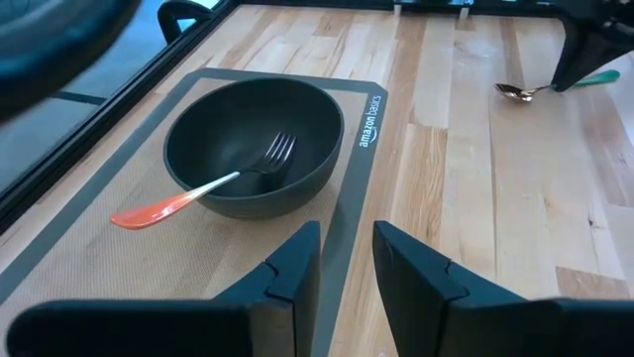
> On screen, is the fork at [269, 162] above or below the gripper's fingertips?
Above
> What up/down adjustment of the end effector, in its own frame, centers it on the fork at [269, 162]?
0.034 meters down
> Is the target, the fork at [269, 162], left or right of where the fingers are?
left
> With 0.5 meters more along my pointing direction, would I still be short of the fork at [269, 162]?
No
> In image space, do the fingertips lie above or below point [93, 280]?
Above
